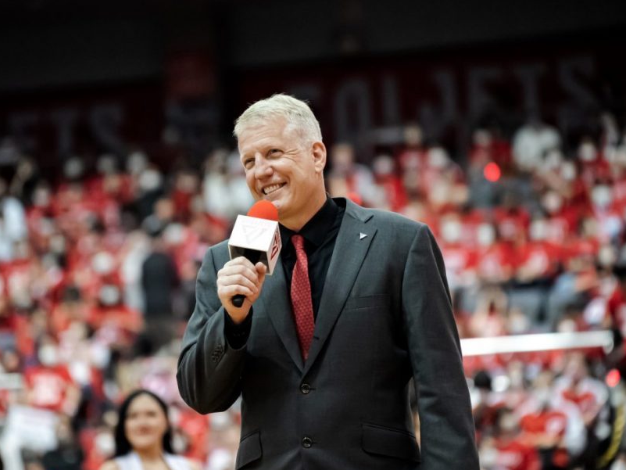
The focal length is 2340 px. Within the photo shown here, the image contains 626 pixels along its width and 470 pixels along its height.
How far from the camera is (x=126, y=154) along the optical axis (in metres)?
33.4

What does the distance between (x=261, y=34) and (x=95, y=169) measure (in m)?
3.41

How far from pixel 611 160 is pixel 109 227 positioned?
582 cm

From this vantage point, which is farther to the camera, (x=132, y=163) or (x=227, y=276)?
(x=132, y=163)

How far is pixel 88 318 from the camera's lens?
22.2 metres

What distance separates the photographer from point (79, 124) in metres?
35.8

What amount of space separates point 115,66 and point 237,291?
31.5 metres

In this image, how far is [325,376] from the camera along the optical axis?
4.87 m

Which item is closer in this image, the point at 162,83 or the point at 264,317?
the point at 264,317

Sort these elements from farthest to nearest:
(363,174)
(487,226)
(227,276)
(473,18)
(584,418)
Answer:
1. (473,18)
2. (363,174)
3. (487,226)
4. (584,418)
5. (227,276)

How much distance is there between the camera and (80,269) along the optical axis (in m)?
24.9

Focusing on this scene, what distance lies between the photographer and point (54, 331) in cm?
2159

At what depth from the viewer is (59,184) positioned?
33.2 m

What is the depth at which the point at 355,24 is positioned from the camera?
111 ft

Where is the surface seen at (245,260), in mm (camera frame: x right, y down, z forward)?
(-133, 49, 4581)

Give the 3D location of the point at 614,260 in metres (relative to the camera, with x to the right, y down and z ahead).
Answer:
(2.60, 0.22, 20.11)

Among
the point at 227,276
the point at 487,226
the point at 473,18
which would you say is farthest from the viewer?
the point at 473,18

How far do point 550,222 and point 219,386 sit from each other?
18.6 m

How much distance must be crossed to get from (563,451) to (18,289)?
435 inches

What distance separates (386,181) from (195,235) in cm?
323

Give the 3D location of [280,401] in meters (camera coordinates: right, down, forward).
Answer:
(-0.07, 0.35, 4.93)

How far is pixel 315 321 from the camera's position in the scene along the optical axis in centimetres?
497

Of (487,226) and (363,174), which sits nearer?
(487,226)
